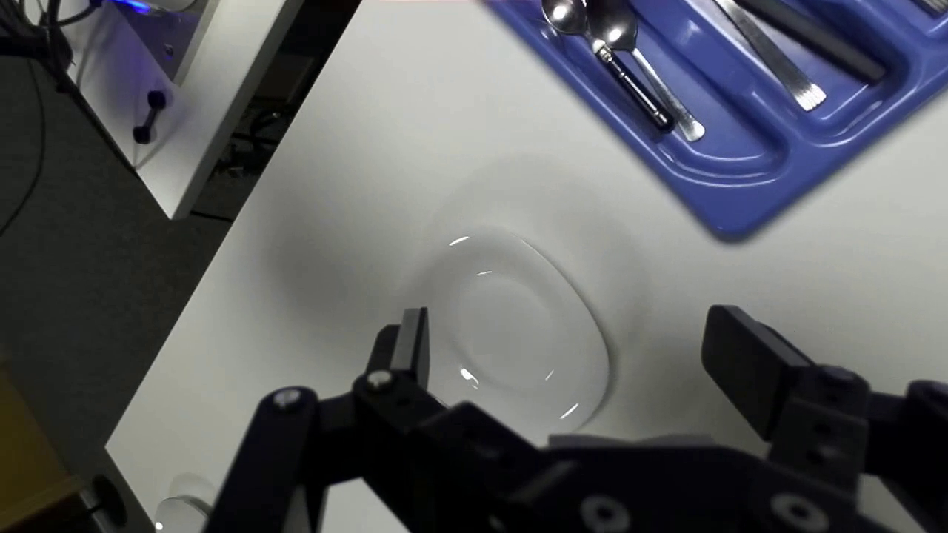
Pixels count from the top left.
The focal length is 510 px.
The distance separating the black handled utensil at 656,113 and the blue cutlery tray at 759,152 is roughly 0.077 meters.
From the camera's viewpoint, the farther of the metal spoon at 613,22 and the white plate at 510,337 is the white plate.
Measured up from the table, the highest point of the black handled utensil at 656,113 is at 0.017 meters.
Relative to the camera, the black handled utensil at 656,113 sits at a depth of 0.380 meters.
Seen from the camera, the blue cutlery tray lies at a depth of 0.363 meters.
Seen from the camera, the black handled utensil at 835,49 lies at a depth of 0.324 meters.
